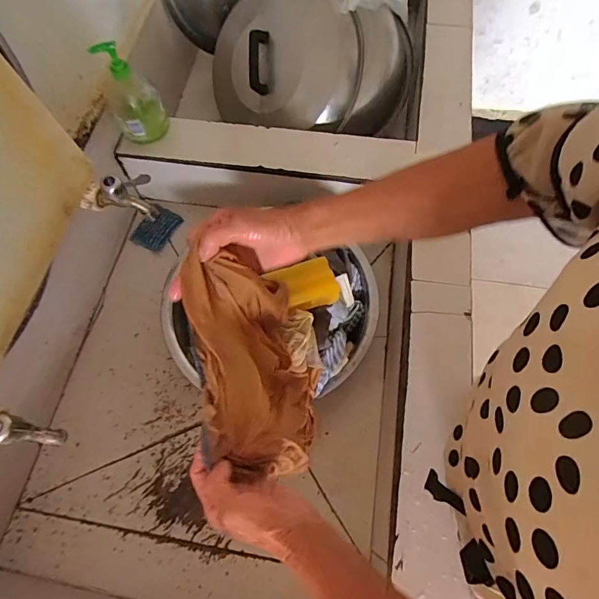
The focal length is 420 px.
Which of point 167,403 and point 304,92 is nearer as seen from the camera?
point 167,403

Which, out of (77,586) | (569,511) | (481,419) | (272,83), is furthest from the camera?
(272,83)

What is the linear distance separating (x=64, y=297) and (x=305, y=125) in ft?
1.75

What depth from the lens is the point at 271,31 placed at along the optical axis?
31.39 inches

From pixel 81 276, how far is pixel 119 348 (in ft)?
0.48

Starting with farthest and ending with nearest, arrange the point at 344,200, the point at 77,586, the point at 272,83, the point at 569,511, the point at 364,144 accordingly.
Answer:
the point at 272,83 > the point at 364,144 > the point at 77,586 > the point at 344,200 > the point at 569,511

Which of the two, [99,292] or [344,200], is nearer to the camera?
[344,200]

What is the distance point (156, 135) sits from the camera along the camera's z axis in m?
0.75

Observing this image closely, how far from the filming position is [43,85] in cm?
68.9

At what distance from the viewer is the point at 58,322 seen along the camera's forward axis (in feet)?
2.29

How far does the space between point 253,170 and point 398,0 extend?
0.43 m

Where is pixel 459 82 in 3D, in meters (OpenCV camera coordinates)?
(0.308, -0.418, 0.805)

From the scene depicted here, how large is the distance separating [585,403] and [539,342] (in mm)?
51

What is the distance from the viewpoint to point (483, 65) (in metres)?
1.39

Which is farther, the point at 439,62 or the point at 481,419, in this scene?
the point at 439,62

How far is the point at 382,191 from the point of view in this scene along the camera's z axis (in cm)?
38.2

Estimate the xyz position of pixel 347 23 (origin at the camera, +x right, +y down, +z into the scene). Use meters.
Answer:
(0.086, -0.490, 0.742)

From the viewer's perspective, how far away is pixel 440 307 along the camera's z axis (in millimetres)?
624

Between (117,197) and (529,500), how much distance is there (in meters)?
0.57

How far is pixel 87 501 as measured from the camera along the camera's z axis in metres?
0.65

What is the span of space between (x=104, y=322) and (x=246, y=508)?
54.5 centimetres

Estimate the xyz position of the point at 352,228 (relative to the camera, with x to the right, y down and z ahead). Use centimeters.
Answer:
(5.1, -6.8, 40.3)

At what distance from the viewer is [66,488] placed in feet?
2.16
